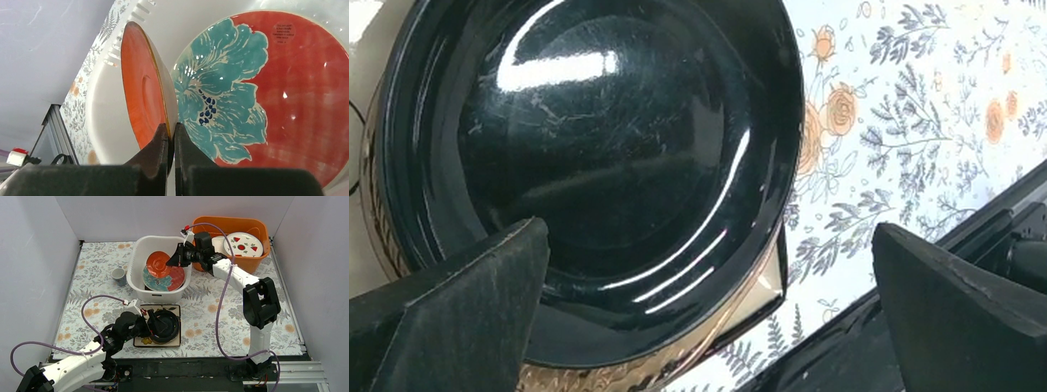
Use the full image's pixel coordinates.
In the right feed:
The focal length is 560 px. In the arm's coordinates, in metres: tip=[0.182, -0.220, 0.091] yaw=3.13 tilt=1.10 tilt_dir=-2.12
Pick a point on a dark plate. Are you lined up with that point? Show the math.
Dark plate: pixel (590, 106)
Going straight down, the gripper lands at: (608, 222)
Gap right in the image: about -0.009 m
Gap up in the image: about 0.037 m
Image right, in the arm's axes = (cos(yaw), sin(yaw)) = (cos(3.13), sin(3.13)) = (-1.000, 0.012)
Image up, in the arm's axes = (-sin(yaw), cos(yaw)) = (-0.012, -1.000)
Move = gap right * image right + gap up * image up = -0.009 * (-1.000, 0.012) + 0.037 * (-0.012, -1.000) = (0.009, -0.037) m
Target = tip + move = (0.182, -0.220) + (0.009, -0.037) = (0.191, -0.257) m
Distance to move = sqrt(0.009^2 + (-0.037)^2) = 0.038 m
Lined up (within 0.02 m)? 0.038 >= 0.02, so no
